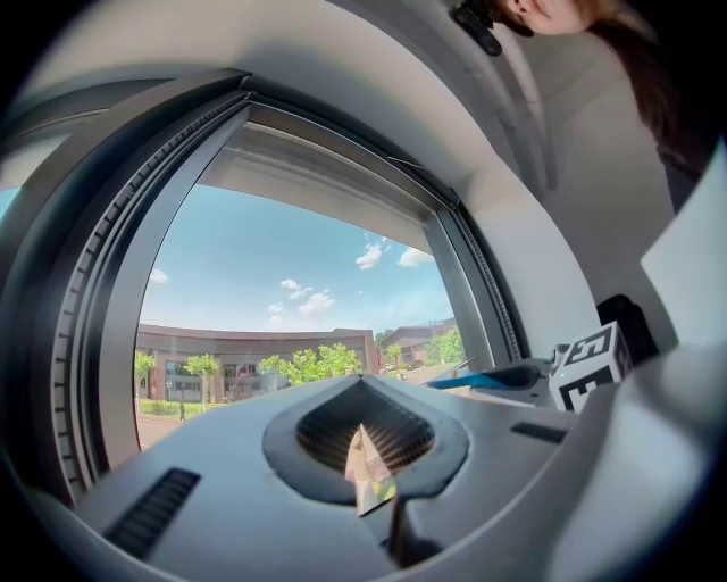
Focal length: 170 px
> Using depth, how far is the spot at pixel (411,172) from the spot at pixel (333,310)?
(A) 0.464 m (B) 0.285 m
A
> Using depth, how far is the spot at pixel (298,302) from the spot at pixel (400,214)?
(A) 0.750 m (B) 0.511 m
B
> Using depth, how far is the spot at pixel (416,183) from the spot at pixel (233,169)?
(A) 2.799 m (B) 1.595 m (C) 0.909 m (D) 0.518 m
D
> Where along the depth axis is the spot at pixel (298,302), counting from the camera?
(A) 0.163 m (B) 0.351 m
B
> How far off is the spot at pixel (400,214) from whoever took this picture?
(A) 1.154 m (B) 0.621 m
B
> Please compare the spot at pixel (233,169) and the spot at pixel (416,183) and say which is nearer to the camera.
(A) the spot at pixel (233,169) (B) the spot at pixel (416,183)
A
